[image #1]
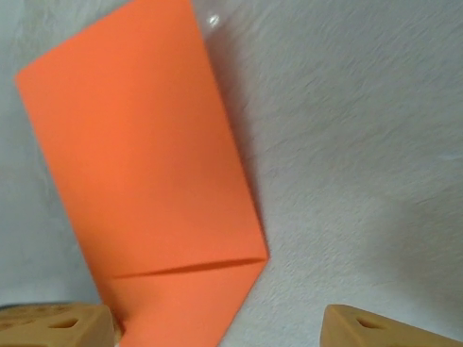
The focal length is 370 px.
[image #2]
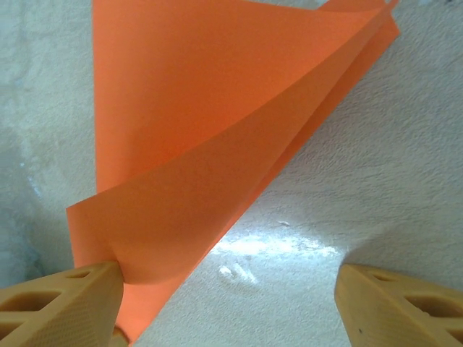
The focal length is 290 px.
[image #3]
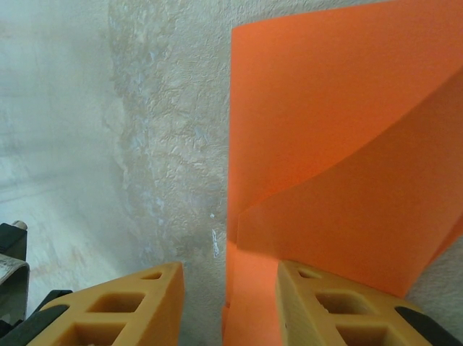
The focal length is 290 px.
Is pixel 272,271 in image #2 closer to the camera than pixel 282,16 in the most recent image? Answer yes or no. No
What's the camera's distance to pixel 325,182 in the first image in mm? Around 114 millimeters
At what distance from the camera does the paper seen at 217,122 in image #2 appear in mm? Around 85 millimeters
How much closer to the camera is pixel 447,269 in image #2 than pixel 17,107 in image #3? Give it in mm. 207 millimeters
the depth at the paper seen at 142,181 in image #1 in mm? Around 148 millimeters
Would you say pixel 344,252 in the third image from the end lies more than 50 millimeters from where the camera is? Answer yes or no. Yes
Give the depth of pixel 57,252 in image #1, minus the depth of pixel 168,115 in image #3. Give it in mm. 135 millimeters
